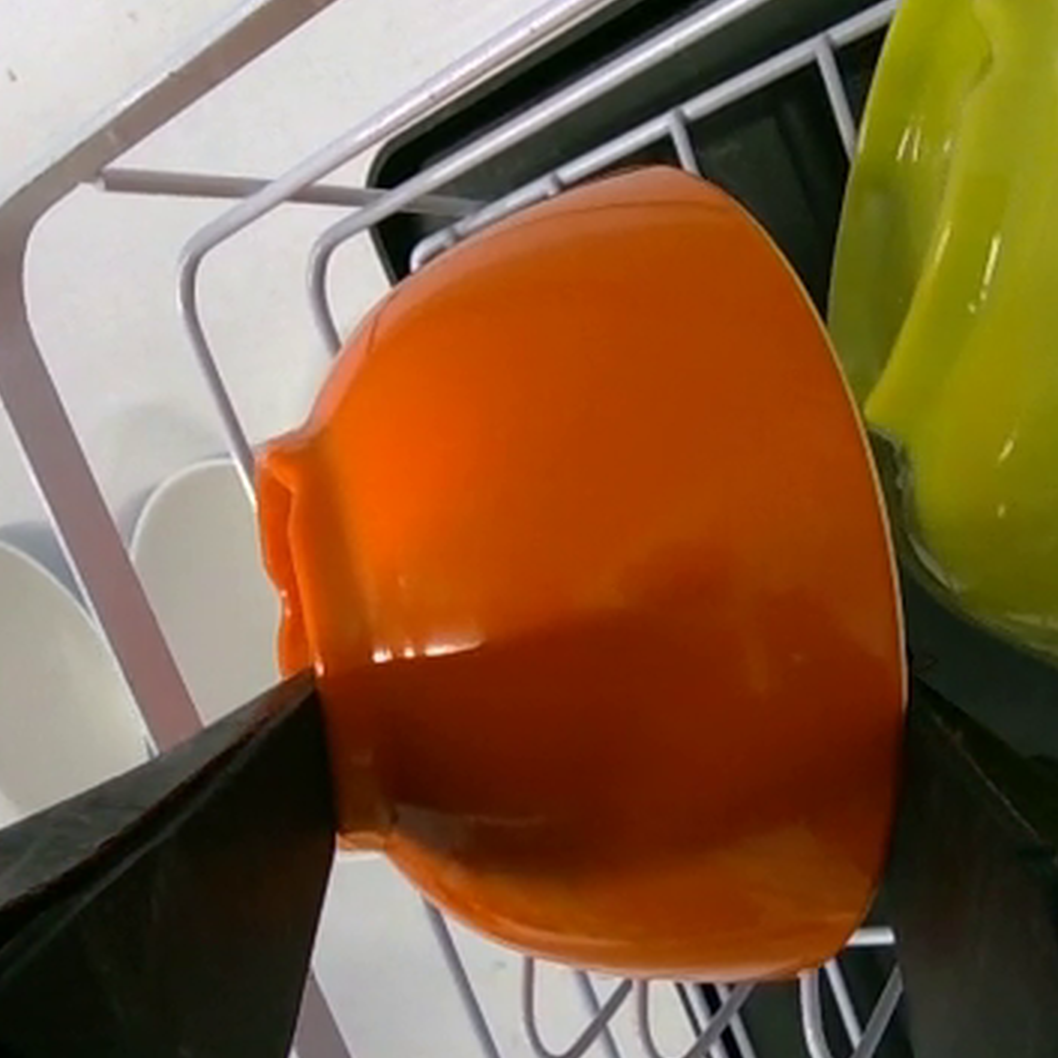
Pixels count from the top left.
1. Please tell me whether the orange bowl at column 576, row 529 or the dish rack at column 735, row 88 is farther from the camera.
the dish rack
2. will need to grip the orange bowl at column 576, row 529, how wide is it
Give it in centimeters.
7 centimeters
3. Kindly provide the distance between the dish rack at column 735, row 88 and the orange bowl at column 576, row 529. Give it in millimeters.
121 millimeters
